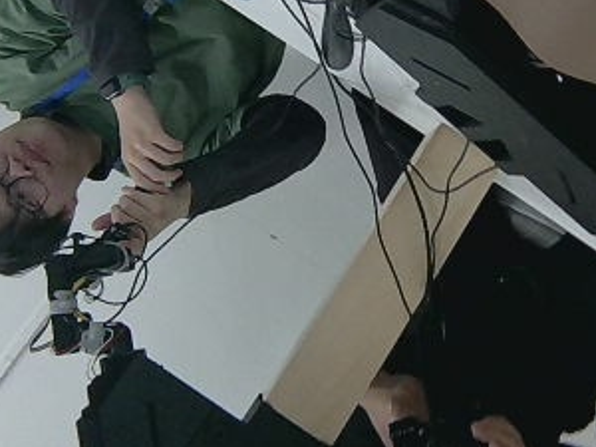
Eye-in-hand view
| front-most of pixel (x=136, y=64), pixel (x=388, y=298) | Pixel (x=388, y=298) |
| pixel (x=595, y=386) to pixel (x=52, y=203) straight line | 90 cm |
| pixel (x=52, y=203) z-depth | 145 cm |
| depth reading for pixel (x=179, y=408) | 109 cm |
